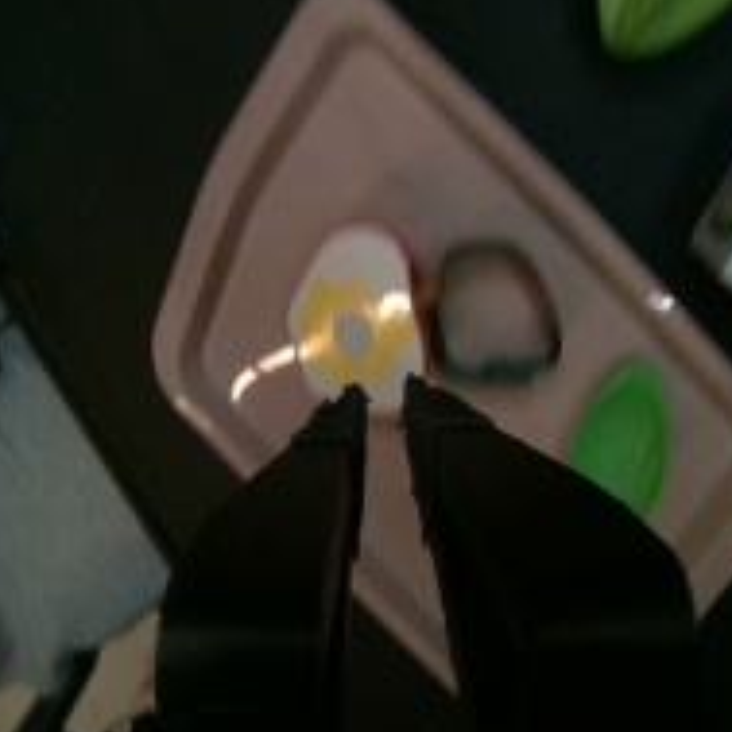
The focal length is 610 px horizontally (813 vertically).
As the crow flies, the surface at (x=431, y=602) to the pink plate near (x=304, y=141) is 157 mm.
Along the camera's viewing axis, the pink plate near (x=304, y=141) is 237 mm out.
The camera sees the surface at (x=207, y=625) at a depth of 72 mm.
